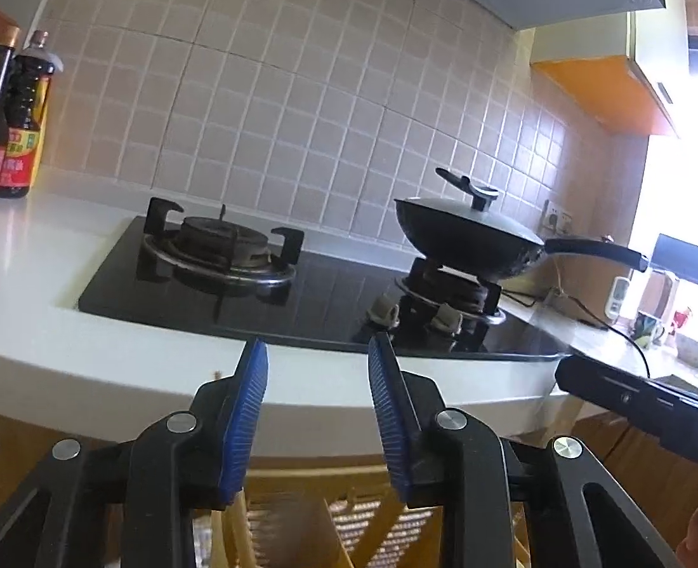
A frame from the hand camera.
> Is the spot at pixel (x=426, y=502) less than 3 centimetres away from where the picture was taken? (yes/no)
No.
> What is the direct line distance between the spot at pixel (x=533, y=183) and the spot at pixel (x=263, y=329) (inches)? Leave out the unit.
40.7
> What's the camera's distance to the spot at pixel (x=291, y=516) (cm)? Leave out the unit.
14.8
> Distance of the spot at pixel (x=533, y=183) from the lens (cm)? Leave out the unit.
107.6
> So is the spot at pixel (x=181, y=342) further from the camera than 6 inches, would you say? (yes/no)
Yes.
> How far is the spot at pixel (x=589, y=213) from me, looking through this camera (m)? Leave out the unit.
1.246
